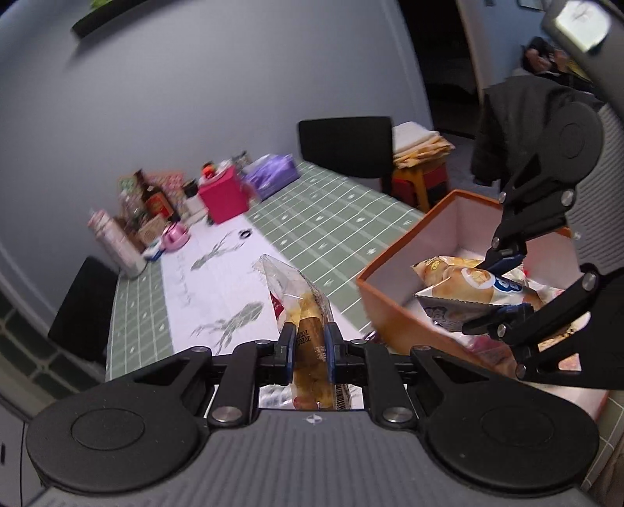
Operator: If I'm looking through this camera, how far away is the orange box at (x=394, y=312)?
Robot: 10.9 inches
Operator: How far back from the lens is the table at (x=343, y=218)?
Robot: 24.6 inches
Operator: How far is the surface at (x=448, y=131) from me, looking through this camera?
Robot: 91.7 inches
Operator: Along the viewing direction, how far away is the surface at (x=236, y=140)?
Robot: 40.1 inches
